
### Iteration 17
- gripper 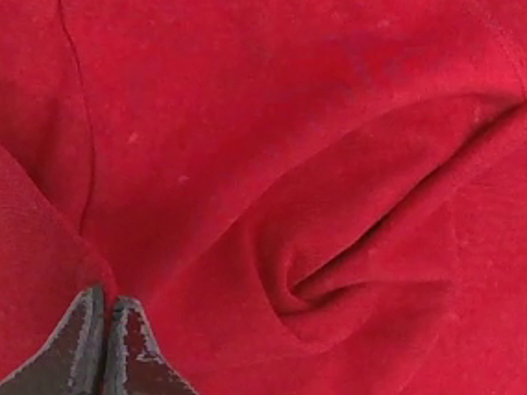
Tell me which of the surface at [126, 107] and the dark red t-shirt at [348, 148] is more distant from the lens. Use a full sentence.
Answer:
Comparing how far the surface at [126, 107] and the dark red t-shirt at [348, 148] are from the camera, the farther is the dark red t-shirt at [348, 148].
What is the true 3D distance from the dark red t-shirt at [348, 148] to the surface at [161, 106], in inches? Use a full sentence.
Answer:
Going straight from the dark red t-shirt at [348, 148] to the surface at [161, 106] covers 2.8 inches.
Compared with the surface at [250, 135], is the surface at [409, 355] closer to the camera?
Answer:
No.
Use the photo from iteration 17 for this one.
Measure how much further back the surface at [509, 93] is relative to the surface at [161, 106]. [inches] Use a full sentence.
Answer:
The extra depth of the surface at [509, 93] over the surface at [161, 106] is 2.1 inches.

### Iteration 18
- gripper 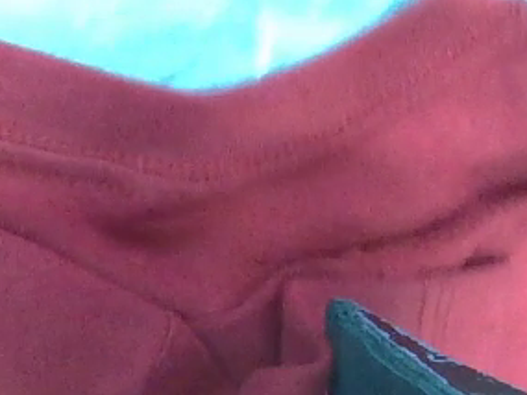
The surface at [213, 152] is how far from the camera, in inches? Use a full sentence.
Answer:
The camera sees the surface at [213, 152] at a depth of 6.2 inches.
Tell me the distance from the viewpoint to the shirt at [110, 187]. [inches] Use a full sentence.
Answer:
From the lens, the shirt at [110, 187] is about 5.8 inches away.
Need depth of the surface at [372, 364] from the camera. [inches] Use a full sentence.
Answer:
The range from the camera to the surface at [372, 364] is 4.8 inches.

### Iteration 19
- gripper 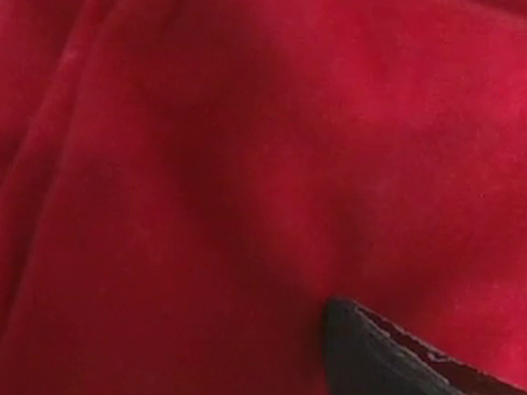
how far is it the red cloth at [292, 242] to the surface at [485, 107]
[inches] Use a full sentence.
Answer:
The distance of the red cloth at [292, 242] from the surface at [485, 107] is about 1.9 inches.

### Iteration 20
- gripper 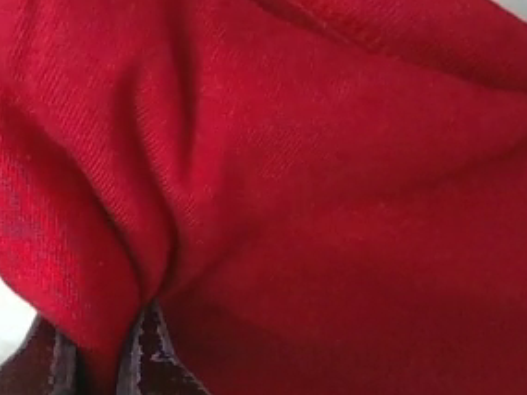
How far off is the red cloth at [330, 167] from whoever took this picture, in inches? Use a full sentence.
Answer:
Along the camera's viewing axis, the red cloth at [330, 167] is 5.3 inches out.
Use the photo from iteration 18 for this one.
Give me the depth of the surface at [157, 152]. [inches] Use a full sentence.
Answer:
Measured from the camera, the surface at [157, 152] is 5.9 inches away.
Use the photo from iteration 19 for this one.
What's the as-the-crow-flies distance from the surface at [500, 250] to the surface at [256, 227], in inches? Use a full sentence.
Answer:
The surface at [256, 227] lies at a distance from the surface at [500, 250] of about 2.2 inches.
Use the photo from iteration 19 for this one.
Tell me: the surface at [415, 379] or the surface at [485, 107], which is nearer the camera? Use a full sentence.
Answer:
For the surface at [415, 379] versus the surface at [485, 107], closer to the camera is the surface at [415, 379].
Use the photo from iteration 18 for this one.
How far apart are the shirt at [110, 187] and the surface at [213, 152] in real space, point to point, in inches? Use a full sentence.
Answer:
A straight line from the shirt at [110, 187] to the surface at [213, 152] would be 0.9 inches long.
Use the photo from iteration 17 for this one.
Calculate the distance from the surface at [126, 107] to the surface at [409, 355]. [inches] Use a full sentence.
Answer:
Taking depth into account, the surface at [126, 107] and the surface at [409, 355] are 5.9 inches apart.
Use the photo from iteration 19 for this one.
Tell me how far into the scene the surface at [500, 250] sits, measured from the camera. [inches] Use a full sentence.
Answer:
Measured from the camera, the surface at [500, 250] is 6.6 inches away.
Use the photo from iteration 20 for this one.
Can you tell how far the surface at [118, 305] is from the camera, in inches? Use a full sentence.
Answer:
Looking through the camera, the surface at [118, 305] is about 4.5 inches away.
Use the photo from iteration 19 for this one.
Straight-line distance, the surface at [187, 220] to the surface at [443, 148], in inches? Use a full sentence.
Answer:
The straight-line distance between the surface at [187, 220] and the surface at [443, 148] is 2.2 inches.
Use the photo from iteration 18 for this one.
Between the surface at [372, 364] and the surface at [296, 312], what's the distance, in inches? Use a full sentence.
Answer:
distance from the surface at [372, 364] to the surface at [296, 312] is roughly 1.7 inches
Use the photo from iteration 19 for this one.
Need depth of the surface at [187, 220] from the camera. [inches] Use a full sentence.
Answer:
The depth at the surface at [187, 220] is 5.6 inches.
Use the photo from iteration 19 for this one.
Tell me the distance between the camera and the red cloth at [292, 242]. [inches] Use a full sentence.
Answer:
Relative to the camera, the red cloth at [292, 242] sits at a depth of 5.9 inches.
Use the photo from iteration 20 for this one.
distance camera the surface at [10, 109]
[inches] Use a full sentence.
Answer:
The depth of the surface at [10, 109] is 4.6 inches.
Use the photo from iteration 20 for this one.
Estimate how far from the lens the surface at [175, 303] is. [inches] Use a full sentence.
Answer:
The z-distance from the camera to the surface at [175, 303] is 5.6 inches.
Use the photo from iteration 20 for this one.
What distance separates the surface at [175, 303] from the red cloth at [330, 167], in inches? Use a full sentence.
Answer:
Measured in 3D, the distance from the surface at [175, 303] to the red cloth at [330, 167] is 1.6 inches.
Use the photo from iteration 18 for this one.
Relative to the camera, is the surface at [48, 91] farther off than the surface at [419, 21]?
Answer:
No.
